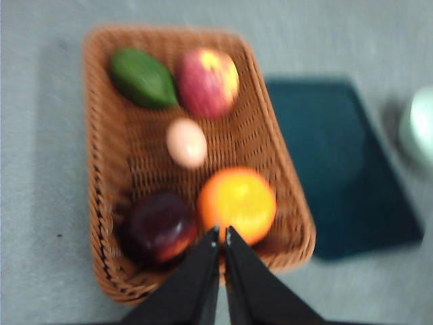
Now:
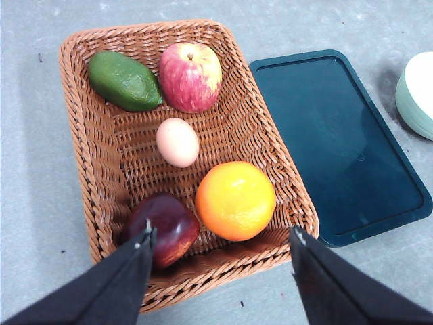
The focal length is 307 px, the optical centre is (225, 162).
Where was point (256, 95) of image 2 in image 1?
[267, 105]
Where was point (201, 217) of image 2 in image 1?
[201, 218]
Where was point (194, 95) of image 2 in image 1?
[208, 100]
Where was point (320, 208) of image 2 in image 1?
[316, 226]
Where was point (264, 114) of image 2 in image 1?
[273, 125]
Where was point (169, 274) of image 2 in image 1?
[163, 270]
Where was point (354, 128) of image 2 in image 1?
[356, 153]
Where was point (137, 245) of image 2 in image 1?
on the gripper
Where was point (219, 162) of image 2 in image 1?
[223, 167]
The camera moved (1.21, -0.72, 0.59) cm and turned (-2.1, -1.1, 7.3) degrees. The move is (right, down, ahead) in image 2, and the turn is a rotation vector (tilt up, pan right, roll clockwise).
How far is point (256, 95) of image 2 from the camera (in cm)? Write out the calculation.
In image 1: (267, 105)
Lens distortion: small
Without the rotation = (267, 105) rotated by (2.1, 1.1, -7.3) degrees = (265, 88)
Disparity in x = 265 - 256 = 9 px, too small to triangulate
Estimated depth ≈ 34.5 cm
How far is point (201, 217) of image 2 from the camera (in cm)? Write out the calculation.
In image 1: (201, 218)
Lens distortion: small
Without the rotation = (201, 218) rotated by (2.1, 1.1, -7.3) degrees = (214, 209)
Disparity in x = 214 - 201 = 13 px
Pixels from centre = 214 - 225 = -11 px
Depth = (focal length * move right - pixels from centre * move ahead) / disparity = (307 * 1.21 - (-11) * 0.59) / 13 = (371.47 - (-6.49)) / 13 = 377.96 / 13 = 29.1 cm
